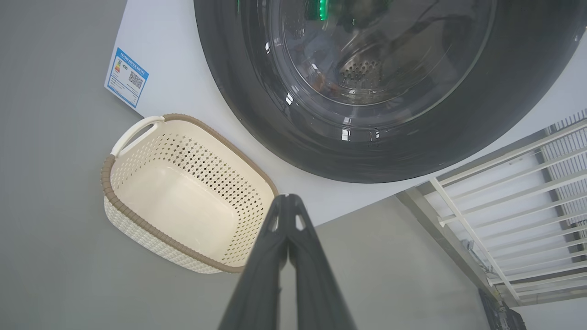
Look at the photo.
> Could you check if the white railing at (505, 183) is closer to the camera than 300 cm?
yes
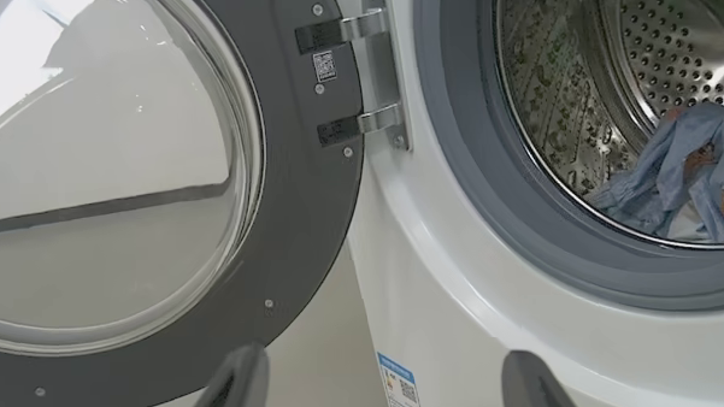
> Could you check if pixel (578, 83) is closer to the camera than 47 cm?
no
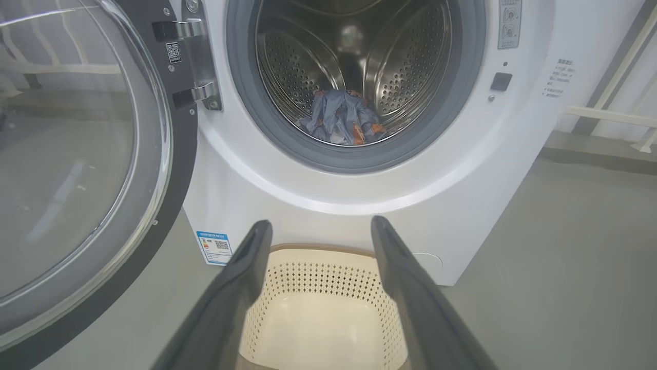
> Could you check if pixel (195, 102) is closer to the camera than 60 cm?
yes
